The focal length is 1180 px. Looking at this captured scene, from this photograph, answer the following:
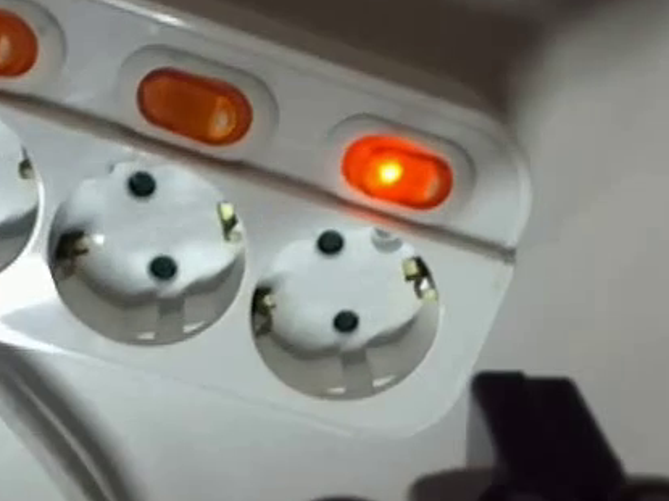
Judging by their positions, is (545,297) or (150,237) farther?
(545,297)

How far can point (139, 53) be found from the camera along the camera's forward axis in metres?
0.225

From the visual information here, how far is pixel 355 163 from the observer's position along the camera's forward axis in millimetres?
235

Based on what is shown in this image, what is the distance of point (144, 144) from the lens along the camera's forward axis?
22.9 centimetres

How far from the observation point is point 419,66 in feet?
0.883

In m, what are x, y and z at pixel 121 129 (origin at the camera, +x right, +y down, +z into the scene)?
(-0.041, -0.023, 0.230)

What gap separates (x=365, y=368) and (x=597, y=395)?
7.7 centimetres

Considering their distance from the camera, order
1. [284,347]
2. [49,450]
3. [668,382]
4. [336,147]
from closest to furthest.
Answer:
[336,147] < [284,347] < [49,450] < [668,382]

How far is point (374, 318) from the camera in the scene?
0.854ft

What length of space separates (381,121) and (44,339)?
0.081 metres

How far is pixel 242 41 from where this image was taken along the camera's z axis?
0.746 ft

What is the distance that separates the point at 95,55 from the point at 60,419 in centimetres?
10.4

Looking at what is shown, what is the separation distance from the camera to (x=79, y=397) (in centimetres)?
28.8

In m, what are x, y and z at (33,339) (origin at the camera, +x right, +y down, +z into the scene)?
(-0.061, 0.018, 0.239)

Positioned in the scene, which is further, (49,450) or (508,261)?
(49,450)

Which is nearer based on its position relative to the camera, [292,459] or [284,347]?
[284,347]

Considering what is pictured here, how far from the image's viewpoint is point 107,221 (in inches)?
9.82

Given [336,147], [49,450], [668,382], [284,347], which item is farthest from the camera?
[668,382]

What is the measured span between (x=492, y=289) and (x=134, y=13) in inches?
3.54

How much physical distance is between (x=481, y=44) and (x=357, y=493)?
120mm

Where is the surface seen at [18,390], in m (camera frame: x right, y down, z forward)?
(-0.075, 0.033, 0.279)

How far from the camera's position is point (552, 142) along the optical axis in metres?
0.278

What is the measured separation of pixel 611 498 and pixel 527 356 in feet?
0.553
